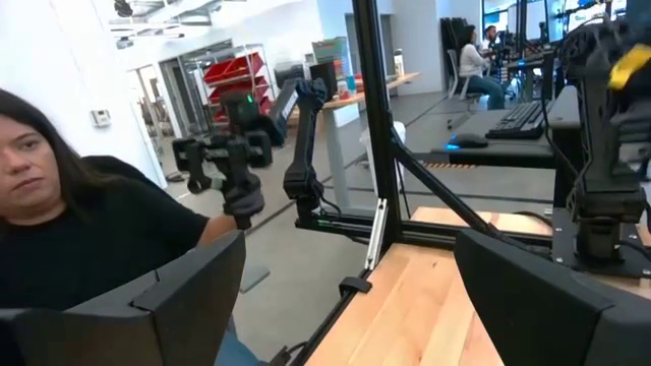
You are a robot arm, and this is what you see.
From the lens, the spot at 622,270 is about 51.0 centimetres away.
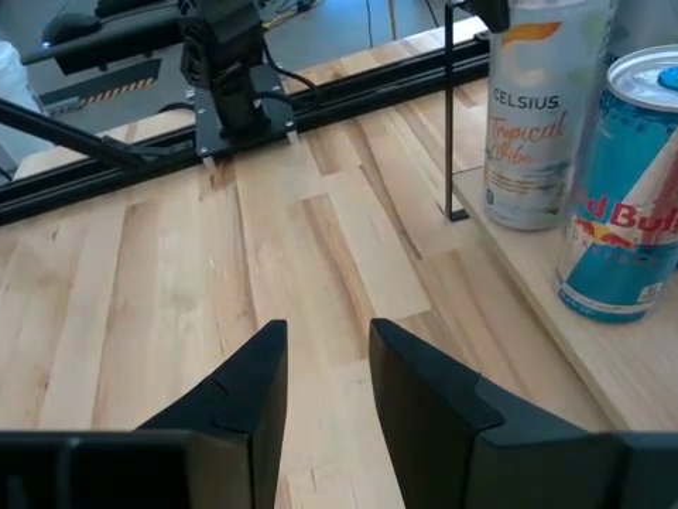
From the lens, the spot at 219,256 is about 43.6 centimetres away.
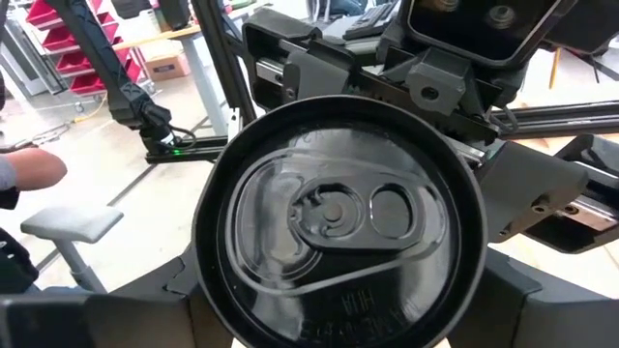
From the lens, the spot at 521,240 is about 34.4 centimetres away.
